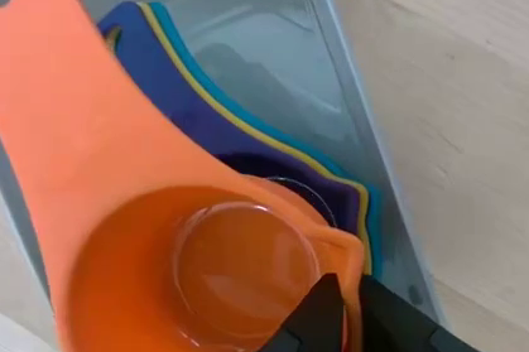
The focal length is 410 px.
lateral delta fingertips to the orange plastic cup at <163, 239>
left: 2.2 in
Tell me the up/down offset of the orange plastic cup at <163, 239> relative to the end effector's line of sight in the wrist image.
up: 0.3 in
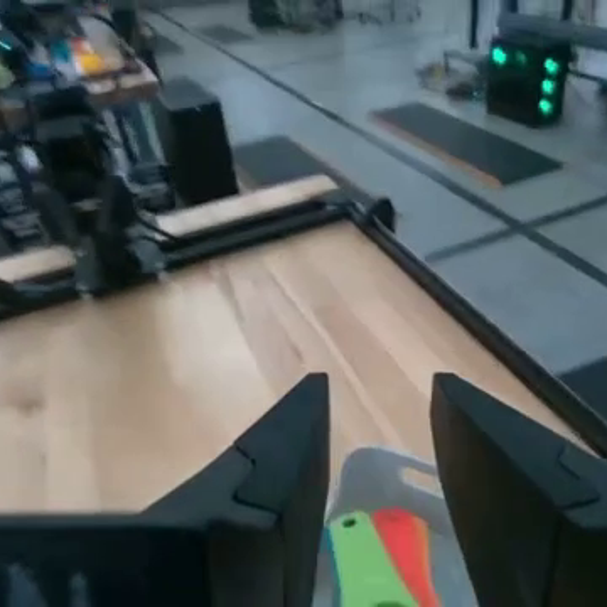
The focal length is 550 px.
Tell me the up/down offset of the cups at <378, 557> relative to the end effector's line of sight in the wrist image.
down: 9.0 in
